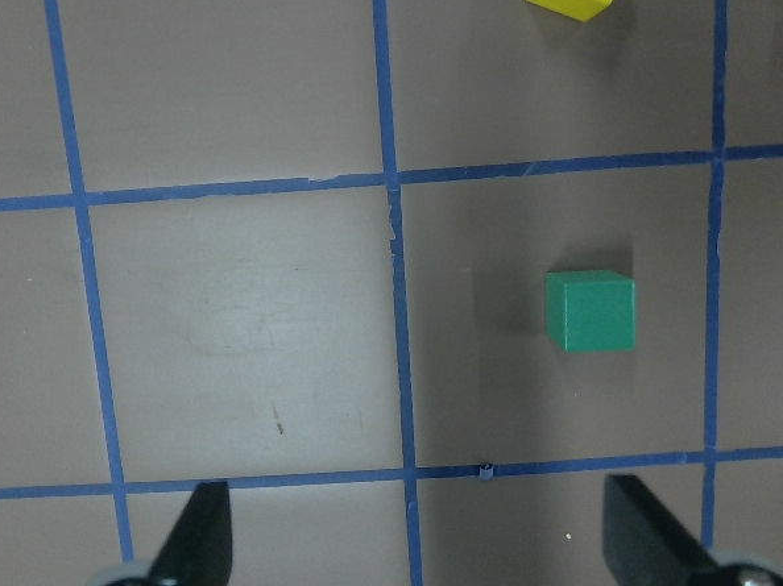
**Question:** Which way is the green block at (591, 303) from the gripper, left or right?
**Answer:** Right.

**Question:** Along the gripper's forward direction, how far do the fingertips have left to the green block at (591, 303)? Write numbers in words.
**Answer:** Twenty-seven centimetres.

